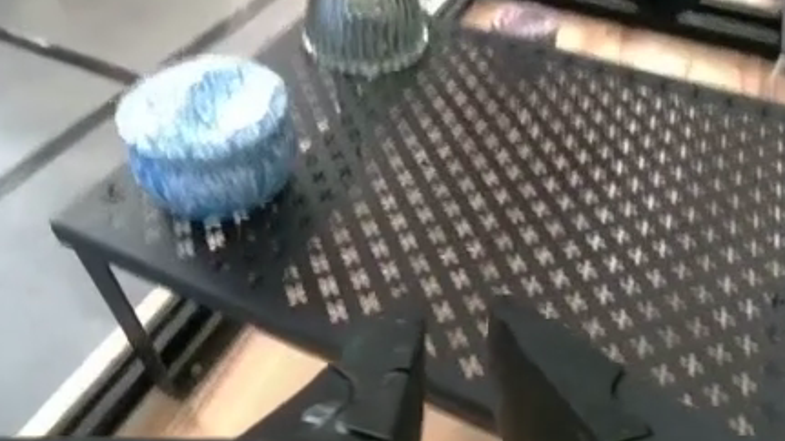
would the blue-patterned holder be more than 2.7 centimetres across
Answer yes or no.
yes
